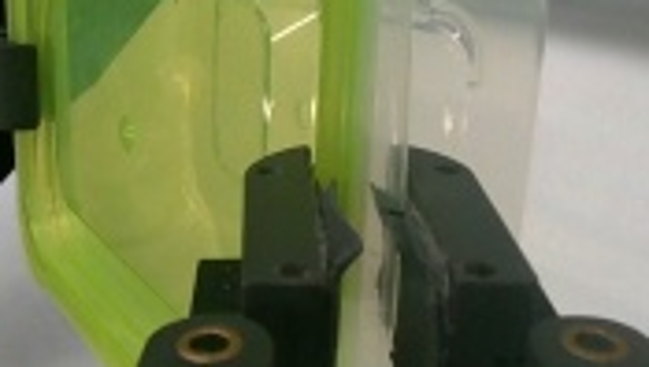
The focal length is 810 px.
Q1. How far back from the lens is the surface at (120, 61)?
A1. 0.198 metres

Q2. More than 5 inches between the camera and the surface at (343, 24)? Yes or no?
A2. no

